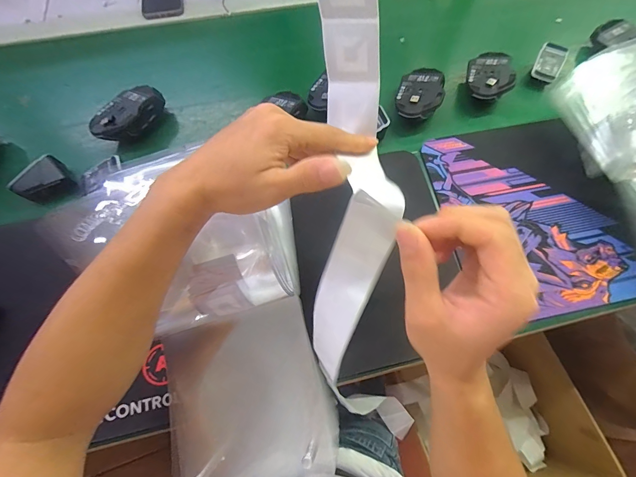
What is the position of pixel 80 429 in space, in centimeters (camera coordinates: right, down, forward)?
(-18.9, 15.4, 26.5)

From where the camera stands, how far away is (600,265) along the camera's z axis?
0.412 meters

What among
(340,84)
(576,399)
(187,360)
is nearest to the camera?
(340,84)

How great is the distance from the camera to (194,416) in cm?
39.1

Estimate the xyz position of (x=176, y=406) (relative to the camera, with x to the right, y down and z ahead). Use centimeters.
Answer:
(-17.1, 20.5, 39.4)

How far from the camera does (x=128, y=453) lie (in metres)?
0.657

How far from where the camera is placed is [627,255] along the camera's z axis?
41.7cm

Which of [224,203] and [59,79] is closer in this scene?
[224,203]

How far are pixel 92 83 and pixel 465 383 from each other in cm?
96.1

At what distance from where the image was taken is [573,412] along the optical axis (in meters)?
0.651

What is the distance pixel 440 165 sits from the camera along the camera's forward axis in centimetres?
47.7

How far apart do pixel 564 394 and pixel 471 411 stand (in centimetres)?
65.8

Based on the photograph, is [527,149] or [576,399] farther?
[576,399]

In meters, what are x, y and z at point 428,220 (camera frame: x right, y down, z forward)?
(0.065, -0.010, 0.180)

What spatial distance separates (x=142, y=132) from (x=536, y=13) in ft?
3.055

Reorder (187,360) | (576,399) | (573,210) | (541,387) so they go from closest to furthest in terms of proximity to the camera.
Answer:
(187,360)
(573,210)
(576,399)
(541,387)

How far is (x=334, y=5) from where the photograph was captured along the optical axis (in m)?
0.212

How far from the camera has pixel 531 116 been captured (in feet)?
1.660

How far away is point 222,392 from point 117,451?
1.422 feet

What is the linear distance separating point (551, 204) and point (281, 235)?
0.403 metres

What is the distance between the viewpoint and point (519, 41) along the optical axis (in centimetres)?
78.2

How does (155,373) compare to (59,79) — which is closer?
(155,373)

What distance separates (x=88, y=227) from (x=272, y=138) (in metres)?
0.193
